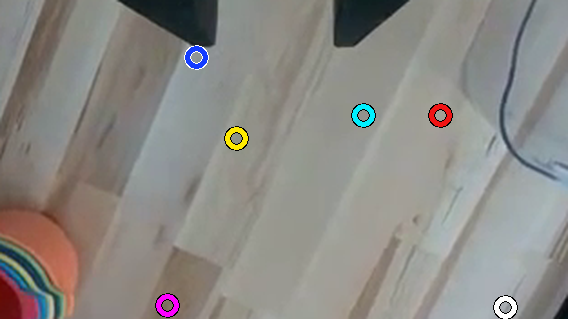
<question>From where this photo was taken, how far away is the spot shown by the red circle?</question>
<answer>384 millimeters</answer>
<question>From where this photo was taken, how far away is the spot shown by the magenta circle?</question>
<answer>425 millimeters</answer>
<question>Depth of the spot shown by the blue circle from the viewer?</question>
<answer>374 millimeters</answer>
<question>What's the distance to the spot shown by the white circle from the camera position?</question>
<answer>425 millimeters</answer>
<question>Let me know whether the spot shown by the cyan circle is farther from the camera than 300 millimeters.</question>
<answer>Yep</answer>
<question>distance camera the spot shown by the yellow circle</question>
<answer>389 millimeters</answer>
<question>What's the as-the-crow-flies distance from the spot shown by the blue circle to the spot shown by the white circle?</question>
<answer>282 millimeters</answer>
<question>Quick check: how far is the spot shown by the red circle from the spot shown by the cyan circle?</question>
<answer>51 millimeters</answer>
